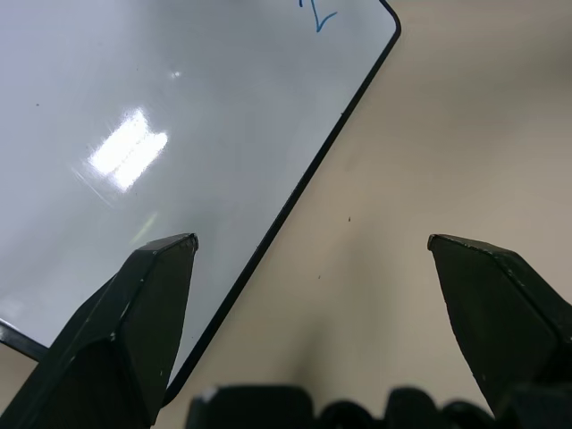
camera to the surface at (477, 365) distance pls
(in cm) -> about 7.9 cm
From where this photo was taken, how far away is the surface at (90, 194) (cm)? -> about 12.9 cm
Check which of the surface at (73, 330) and the surface at (323, 122) is farther from the camera. -> the surface at (323, 122)
Does the surface at (211, 149) or the surface at (101, 357) sit farther from the camera? -> the surface at (211, 149)
